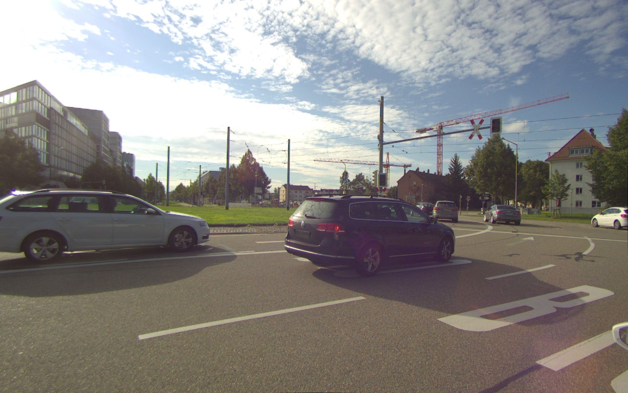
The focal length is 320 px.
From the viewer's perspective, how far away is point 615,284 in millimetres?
5895

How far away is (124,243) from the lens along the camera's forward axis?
24.2ft

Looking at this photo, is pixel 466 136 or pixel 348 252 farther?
pixel 466 136

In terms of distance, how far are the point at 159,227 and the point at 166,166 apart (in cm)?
4364

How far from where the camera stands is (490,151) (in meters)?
49.1

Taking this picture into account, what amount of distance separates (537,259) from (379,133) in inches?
655

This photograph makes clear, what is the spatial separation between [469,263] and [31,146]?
230 feet

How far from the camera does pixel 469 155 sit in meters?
50.9

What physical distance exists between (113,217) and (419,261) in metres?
7.02

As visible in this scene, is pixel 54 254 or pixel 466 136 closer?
pixel 54 254

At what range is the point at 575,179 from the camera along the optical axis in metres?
70.3

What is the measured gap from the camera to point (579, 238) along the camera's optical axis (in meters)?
13.6

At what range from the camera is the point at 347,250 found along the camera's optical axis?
18.8ft

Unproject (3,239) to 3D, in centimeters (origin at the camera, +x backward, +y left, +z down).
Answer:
(-615, 598, 75)

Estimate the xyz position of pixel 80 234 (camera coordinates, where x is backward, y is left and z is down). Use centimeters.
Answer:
(-687, 503, 73)

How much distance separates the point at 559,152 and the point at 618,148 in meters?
51.4

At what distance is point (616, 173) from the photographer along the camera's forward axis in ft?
105

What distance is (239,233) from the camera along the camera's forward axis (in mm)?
11900

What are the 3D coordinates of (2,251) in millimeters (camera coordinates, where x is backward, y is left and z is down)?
(-6134, 5976, 961)

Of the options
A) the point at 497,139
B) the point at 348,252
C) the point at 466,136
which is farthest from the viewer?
the point at 497,139

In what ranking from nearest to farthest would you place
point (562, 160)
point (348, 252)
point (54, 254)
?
point (348, 252), point (54, 254), point (562, 160)

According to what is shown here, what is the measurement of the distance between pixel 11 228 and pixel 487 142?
53917 millimetres

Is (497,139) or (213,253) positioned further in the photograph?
(497,139)
